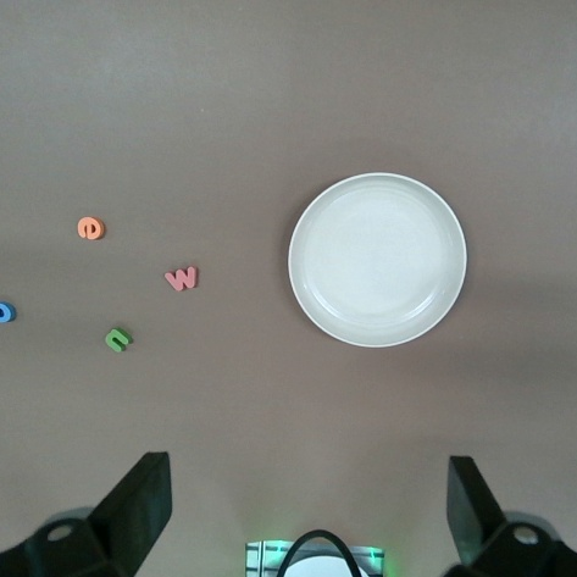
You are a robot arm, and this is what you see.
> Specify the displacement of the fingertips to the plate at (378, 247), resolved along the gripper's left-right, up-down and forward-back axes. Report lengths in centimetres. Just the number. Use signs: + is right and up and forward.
(5, 7, 39)
